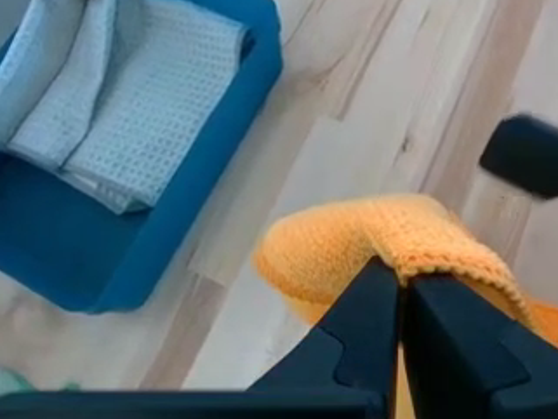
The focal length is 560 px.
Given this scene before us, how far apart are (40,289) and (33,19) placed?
20.7cm

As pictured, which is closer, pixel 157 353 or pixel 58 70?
pixel 157 353

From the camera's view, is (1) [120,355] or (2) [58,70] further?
(2) [58,70]

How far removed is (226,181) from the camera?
1.437ft

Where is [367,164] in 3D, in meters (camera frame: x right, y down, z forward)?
(0.067, -0.034, 0.418)

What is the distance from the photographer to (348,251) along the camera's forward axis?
11.2 centimetres

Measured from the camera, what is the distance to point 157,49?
470 mm

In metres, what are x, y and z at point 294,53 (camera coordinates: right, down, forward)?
(0.014, -0.130, 0.464)

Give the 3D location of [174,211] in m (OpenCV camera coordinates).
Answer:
(-0.069, 0.001, 0.393)

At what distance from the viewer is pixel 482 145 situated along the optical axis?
402mm

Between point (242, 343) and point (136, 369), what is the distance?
0.249 feet

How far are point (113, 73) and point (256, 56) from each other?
0.135m

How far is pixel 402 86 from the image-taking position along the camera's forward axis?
43.3cm

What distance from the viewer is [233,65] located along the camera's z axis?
0.441m

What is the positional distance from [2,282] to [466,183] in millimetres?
355

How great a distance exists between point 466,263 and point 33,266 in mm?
406

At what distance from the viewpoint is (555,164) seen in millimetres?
214

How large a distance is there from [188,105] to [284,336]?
0.626ft

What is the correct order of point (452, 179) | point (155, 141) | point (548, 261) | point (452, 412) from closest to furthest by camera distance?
point (452, 412)
point (548, 261)
point (452, 179)
point (155, 141)

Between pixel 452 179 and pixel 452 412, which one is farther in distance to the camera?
pixel 452 179

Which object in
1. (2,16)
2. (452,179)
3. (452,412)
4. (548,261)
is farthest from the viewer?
(2,16)

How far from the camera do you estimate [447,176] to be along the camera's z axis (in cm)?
40.1

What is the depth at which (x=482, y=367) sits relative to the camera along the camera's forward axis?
6.2 cm
